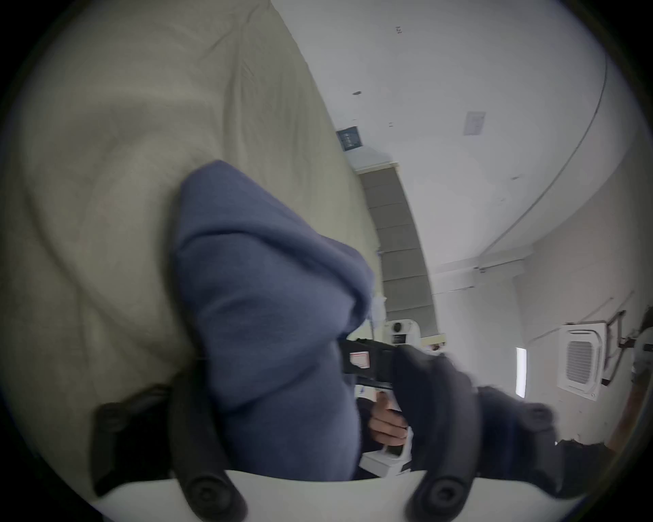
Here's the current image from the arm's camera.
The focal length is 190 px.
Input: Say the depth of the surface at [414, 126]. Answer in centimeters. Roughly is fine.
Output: Around 96 cm.
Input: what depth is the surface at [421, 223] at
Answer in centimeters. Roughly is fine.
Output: Around 222 cm.
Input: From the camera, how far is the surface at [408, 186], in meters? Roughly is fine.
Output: Around 1.56 m.
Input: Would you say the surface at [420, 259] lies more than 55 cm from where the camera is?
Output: Yes.
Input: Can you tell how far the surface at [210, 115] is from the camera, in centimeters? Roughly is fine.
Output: Around 8 cm.
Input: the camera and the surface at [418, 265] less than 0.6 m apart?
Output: No.
